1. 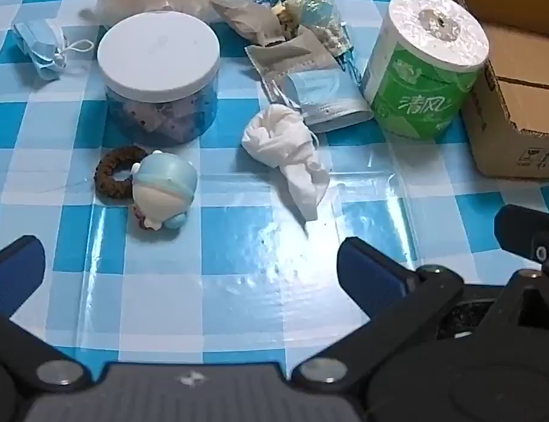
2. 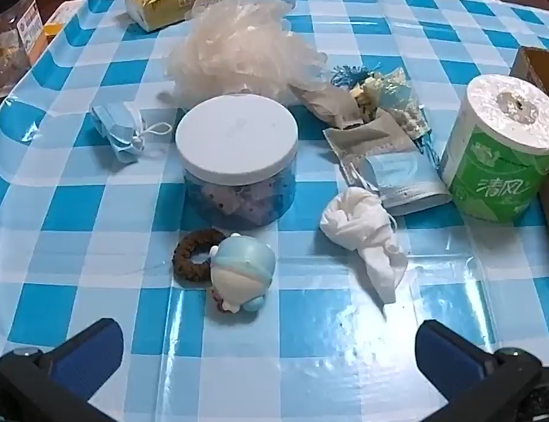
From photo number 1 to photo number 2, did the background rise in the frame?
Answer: no
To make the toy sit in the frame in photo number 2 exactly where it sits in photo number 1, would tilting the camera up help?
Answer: no
